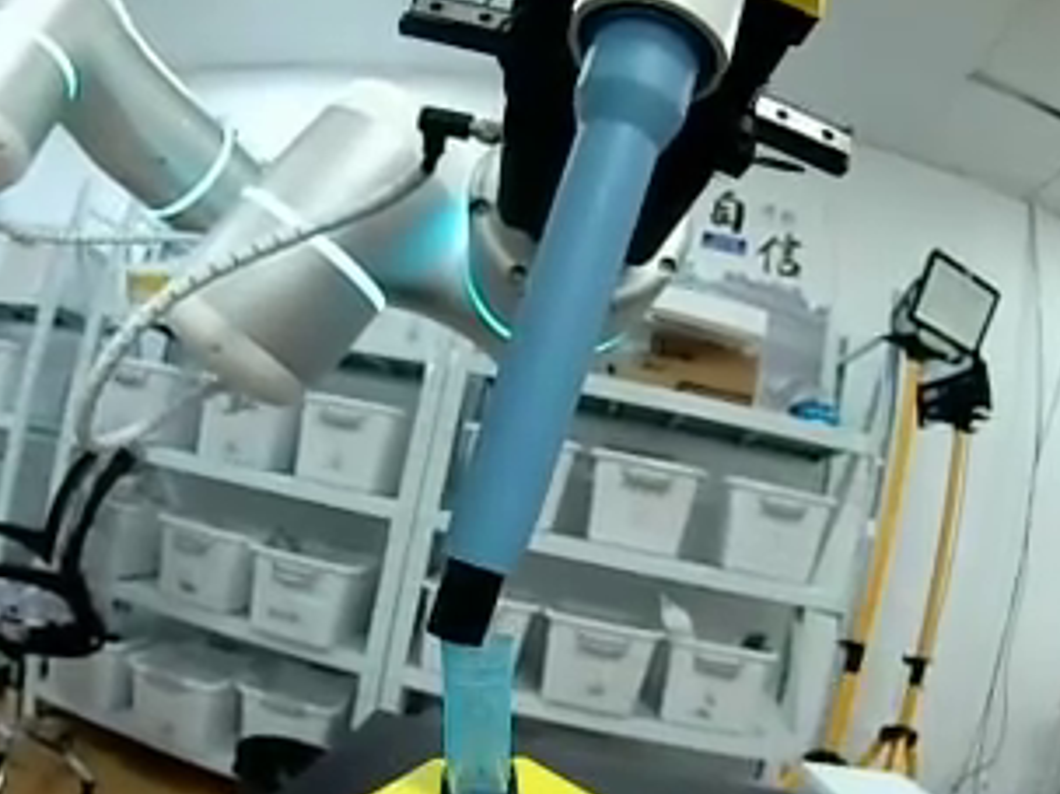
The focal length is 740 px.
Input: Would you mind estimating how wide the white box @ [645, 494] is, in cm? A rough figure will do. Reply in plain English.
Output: The white box @ [645, 494] is approximately 26 centimetres in width.
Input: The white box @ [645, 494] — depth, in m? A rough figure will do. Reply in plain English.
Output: The camera sees the white box @ [645, 494] at a depth of 1.83 metres.
